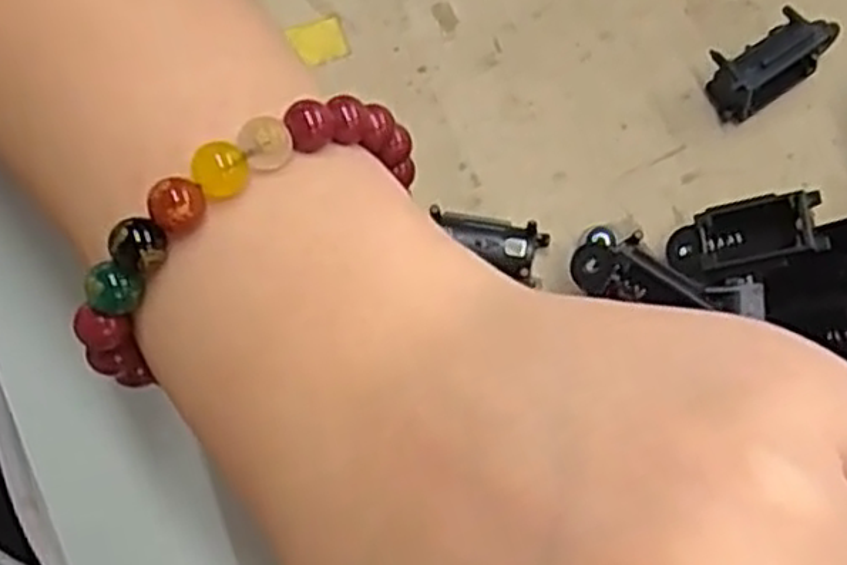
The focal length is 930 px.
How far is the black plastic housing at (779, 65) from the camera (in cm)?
24.1
